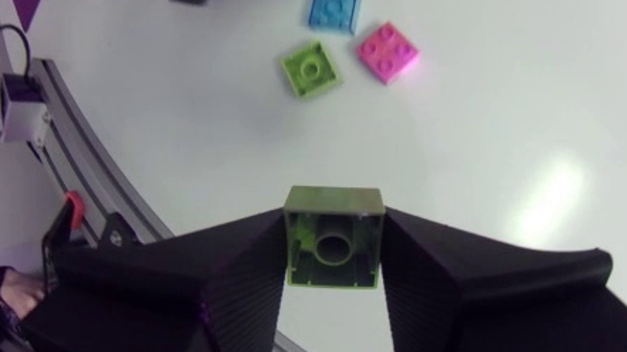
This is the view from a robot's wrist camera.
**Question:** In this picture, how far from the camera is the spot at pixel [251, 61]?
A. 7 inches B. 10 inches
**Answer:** B

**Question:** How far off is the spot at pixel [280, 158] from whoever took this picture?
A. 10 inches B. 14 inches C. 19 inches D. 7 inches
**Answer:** A

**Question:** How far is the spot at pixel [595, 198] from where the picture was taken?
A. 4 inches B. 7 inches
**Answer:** B

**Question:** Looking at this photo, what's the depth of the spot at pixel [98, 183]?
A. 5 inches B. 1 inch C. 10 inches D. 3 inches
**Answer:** C

